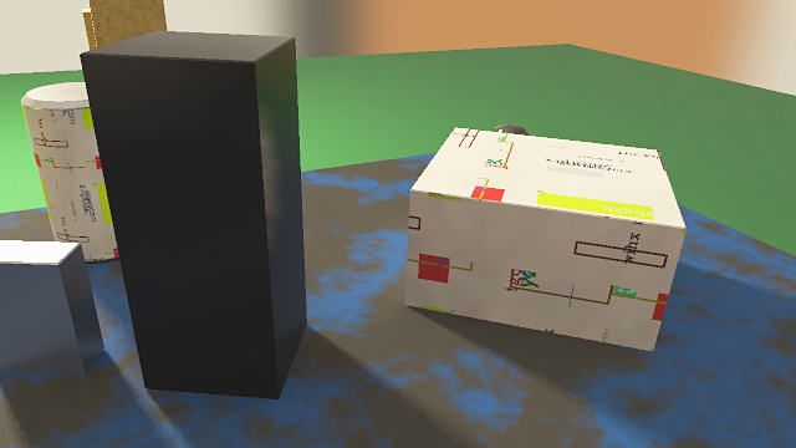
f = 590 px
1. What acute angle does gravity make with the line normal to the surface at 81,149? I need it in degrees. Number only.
90
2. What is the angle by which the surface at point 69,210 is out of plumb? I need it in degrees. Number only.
0
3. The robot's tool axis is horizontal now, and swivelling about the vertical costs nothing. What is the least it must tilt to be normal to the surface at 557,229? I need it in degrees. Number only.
0
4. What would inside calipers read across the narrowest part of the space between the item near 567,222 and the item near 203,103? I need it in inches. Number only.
2.7
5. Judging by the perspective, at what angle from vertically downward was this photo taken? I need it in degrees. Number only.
64
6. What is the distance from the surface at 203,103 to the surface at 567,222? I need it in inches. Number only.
8.3
